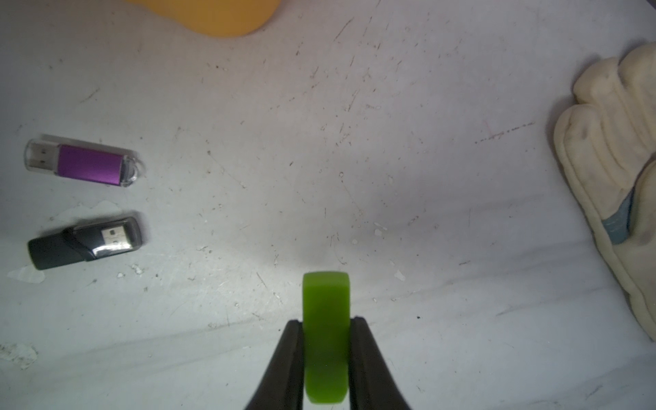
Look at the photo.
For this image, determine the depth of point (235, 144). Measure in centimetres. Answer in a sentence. In camera coordinates, point (235, 144) has a depth of 14.7 cm.
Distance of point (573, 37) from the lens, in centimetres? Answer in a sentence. Along the camera's viewing axis, point (573, 37) is 17.9 cm out.
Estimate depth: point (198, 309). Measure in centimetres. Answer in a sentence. The range from the camera to point (198, 309) is 15.2 cm.
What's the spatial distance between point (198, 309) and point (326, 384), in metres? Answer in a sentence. Measured point to point, point (198, 309) and point (326, 384) are 0.109 m apart.
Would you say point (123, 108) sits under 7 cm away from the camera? no
